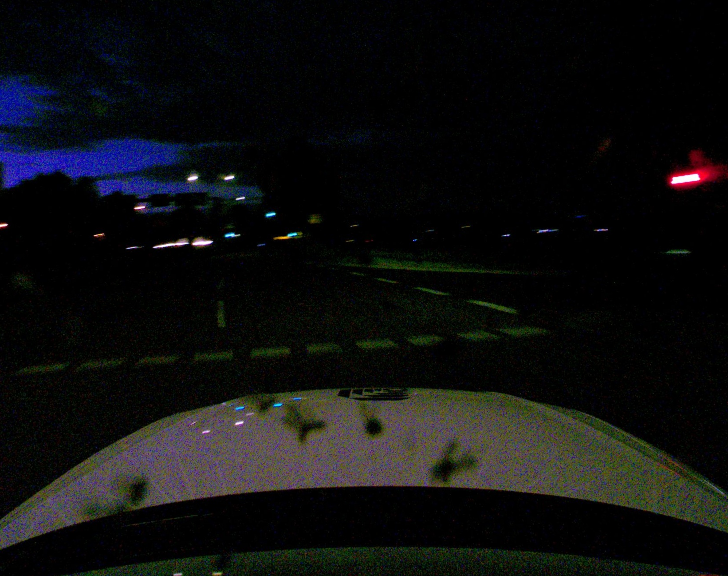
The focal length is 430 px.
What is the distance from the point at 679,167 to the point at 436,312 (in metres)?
9.62

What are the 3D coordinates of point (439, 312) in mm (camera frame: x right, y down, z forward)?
(1334, 419, 7728)

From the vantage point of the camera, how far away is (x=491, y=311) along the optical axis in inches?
305

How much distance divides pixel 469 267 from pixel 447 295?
595 cm

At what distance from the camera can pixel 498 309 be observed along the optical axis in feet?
25.5

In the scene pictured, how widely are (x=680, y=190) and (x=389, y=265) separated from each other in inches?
410

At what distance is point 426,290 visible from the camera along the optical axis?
1085 centimetres

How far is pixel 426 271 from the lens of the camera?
16.2 m

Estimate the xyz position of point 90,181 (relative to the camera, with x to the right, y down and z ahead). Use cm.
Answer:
(-4311, -1643, 6645)

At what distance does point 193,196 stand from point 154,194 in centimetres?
520

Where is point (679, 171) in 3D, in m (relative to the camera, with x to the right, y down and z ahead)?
(9.08, -3.28, 11.93)

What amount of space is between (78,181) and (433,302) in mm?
75181

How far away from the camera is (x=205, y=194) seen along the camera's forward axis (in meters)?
55.5

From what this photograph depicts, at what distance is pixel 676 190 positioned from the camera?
1180 cm

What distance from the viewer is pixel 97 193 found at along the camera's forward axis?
6691cm

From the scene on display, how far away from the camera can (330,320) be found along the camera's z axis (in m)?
7.75

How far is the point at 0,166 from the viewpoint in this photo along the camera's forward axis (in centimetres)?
6824
